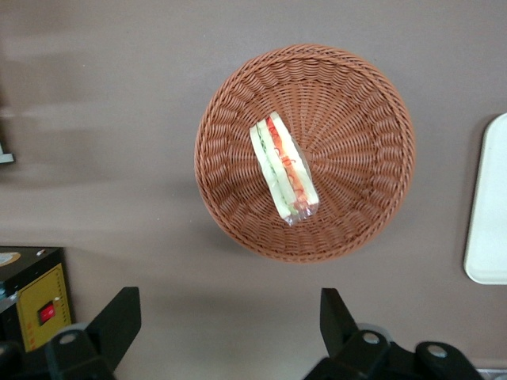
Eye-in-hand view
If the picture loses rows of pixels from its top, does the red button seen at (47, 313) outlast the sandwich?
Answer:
Yes.
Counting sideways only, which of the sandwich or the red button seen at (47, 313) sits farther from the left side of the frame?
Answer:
The sandwich.
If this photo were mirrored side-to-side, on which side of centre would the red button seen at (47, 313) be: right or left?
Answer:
Right.
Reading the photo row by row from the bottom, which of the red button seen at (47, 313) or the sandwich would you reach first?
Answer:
The red button.
